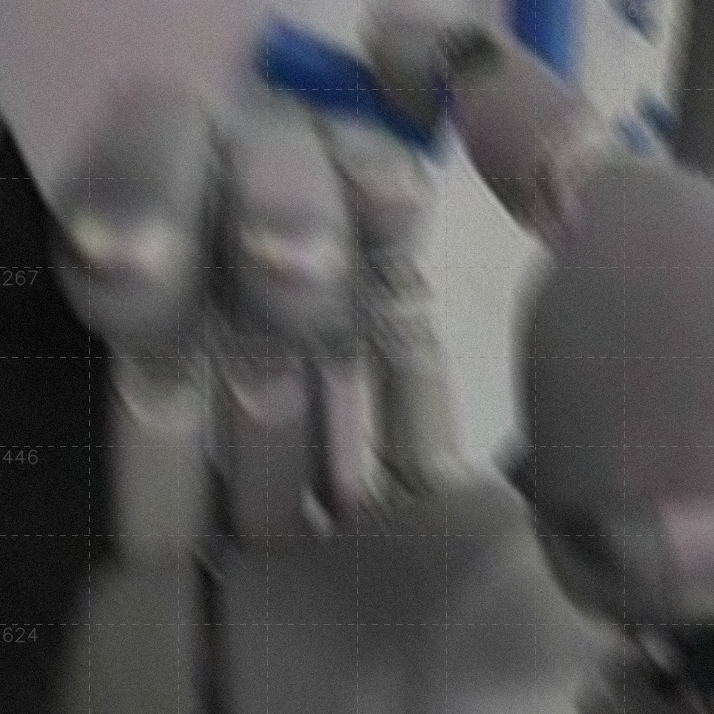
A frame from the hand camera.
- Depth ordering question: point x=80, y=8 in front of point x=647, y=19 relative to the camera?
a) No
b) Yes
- b) Yes
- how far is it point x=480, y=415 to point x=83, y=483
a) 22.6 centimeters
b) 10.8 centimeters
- a) 22.6 centimeters
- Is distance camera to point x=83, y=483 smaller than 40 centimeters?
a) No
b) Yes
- b) Yes
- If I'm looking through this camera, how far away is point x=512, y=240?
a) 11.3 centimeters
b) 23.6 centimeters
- b) 23.6 centimeters
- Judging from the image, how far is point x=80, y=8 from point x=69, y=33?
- 0.5 centimeters.
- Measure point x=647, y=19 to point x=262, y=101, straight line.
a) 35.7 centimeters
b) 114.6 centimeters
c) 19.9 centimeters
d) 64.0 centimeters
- c) 19.9 centimeters
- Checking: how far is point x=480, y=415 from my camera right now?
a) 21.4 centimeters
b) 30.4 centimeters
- b) 30.4 centimeters
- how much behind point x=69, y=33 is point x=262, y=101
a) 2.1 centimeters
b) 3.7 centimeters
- b) 3.7 centimeters
